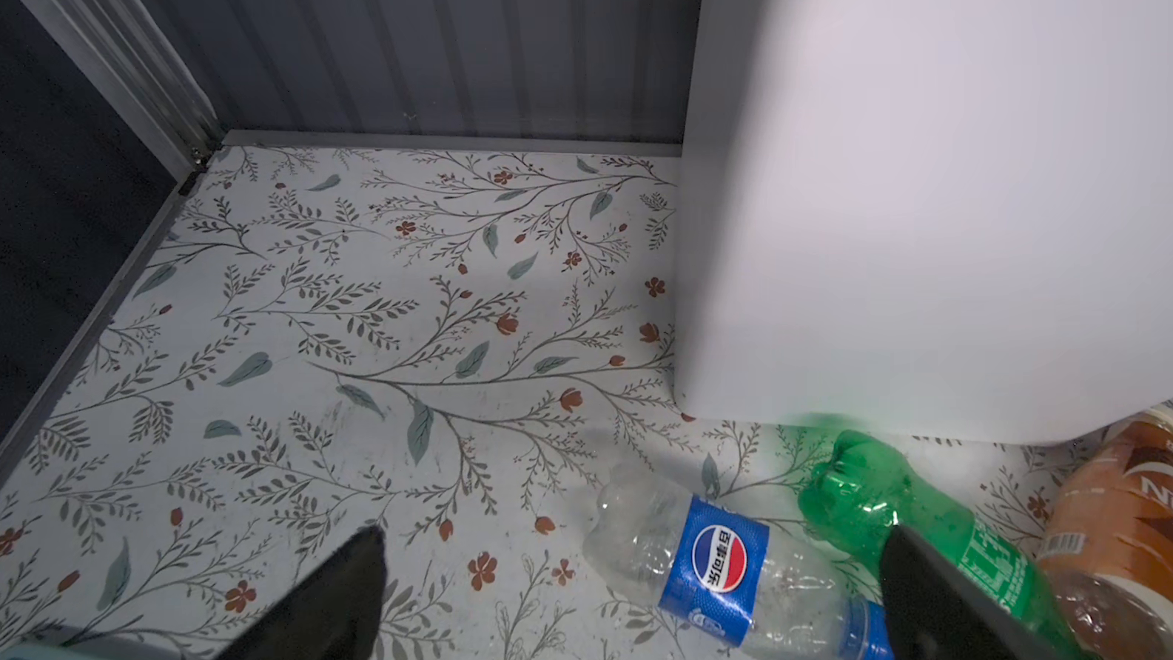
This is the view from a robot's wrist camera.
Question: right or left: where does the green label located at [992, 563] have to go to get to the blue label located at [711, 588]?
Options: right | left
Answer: left

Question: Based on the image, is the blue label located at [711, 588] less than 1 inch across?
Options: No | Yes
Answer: No

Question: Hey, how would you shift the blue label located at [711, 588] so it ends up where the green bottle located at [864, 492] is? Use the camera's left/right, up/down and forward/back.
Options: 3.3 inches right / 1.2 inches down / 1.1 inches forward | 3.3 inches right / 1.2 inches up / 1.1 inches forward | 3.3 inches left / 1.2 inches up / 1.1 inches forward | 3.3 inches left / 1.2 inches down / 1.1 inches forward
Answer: 3.3 inches right / 1.2 inches up / 1.1 inches forward

